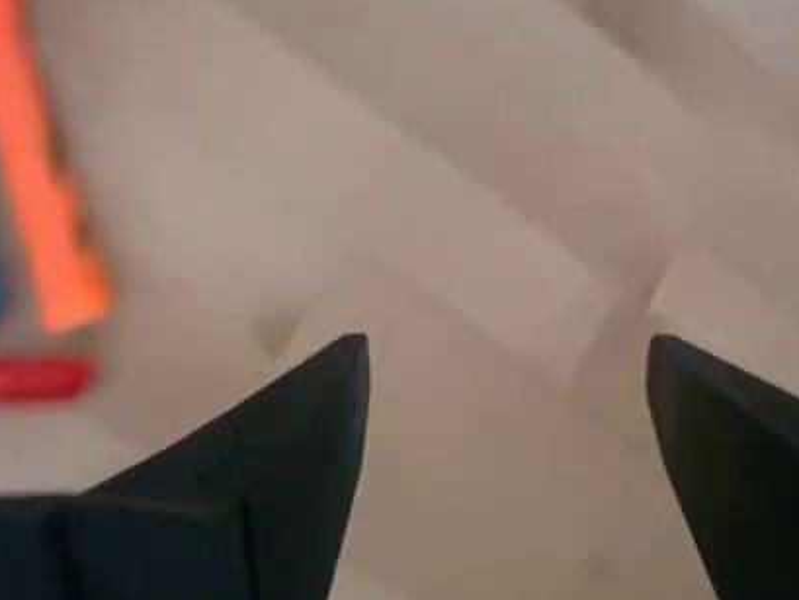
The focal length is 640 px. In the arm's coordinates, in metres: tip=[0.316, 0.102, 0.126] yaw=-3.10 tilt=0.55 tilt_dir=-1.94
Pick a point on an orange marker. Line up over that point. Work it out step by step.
Orange marker: pixel (24, 126)
Spot straight below the gripper: (405, 347)
Gap right in the picture: about -0.123 m
Gap up in the picture: about 0.067 m
Picture right, in the arm's axes = (cos(yaw), sin(yaw)) = (cos(-3.10), sin(-3.10)) = (-0.999, -0.042)
Picture up, in the arm's axes = (-sin(yaw), cos(yaw)) = (0.042, -0.999)
Move = gap right * picture right + gap up * picture up = -0.123 * (-0.999, -0.042) + 0.067 * (0.042, -0.999) = (0.126, -0.062) m
Target = tip + move = (0.316, 0.102) + (0.126, -0.062) = (0.442, 0.040) m
Length of the move = sqrt(0.126^2 + (-0.062)^2) = 0.140 m
Lined up before moving (within 0.02 m)? 0.140 >= 0.02, so no
